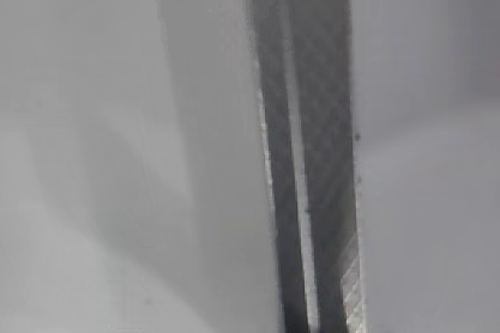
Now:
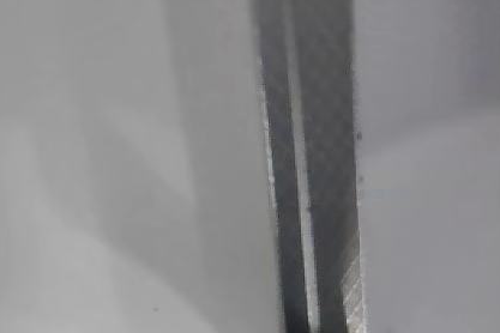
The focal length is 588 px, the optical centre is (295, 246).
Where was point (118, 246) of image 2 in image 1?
[112, 244]
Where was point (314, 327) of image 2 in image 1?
[314, 328]
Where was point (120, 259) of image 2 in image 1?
[114, 258]
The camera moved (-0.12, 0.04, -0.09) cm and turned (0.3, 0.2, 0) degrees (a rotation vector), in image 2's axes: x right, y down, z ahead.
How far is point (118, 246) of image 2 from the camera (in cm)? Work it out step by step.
Same point in image 1: (112, 244)
Lens distortion: small
Without the rotation = (112, 244) rotated by (-0.3, -0.2, 0) degrees = (110, 247)
Parallax in x = 110 − 118 = -8 px, too small to triangulate
Estimated depth ≈ 11.6 cm
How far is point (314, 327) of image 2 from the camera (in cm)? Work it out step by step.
Same point in image 1: (314, 328)
Lens distortion: small
Without the rotation = (314, 328) rotated by (-0.3, -0.2, 0) degrees = (312, 331)
Parallax in y = 331 − 327 = 4 px, too small to triangulate
Estimated depth ≈ 12.0 cm
